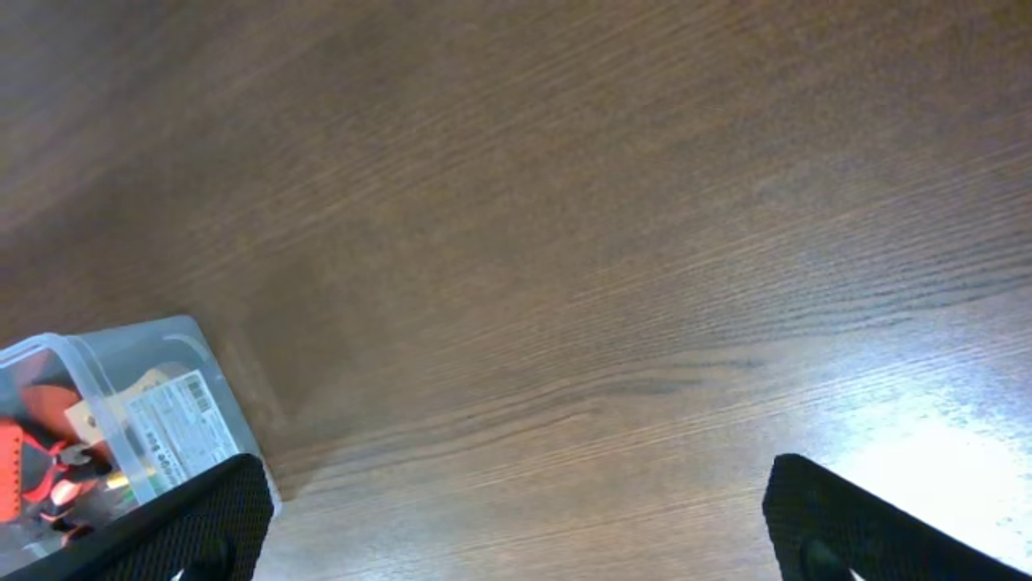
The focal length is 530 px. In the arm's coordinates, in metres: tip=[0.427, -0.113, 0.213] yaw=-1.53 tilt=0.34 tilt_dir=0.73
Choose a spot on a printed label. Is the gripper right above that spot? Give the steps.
Printed label: at (178, 420)
Spot straight below the gripper: (595, 285)
Error right in the picture ≈ -0.251 m
Error up in the picture ≈ -0.087 m
Picture right, in the arm's axes = (cos(yaw), sin(yaw)) = (cos(-1.53), sin(-1.53)) = (0.041, -0.999)
Picture up, in the arm's axes = (-sin(yaw), cos(yaw)) = (0.999, 0.041)
Move = error right · picture right + error up · picture up = -0.251 · (0.041, -0.999) + (-0.087) · (0.999, 0.041) = (-0.097, 0.247) m
Target = tip + move = (0.427, -0.113) + (-0.097, 0.247) = (0.330, 0.134) m
Length of the move = √((-0.097)² + 0.247²) = 0.265 m
Lined up (within 0.02 m)? 0.265 ≥ 0.02, so no
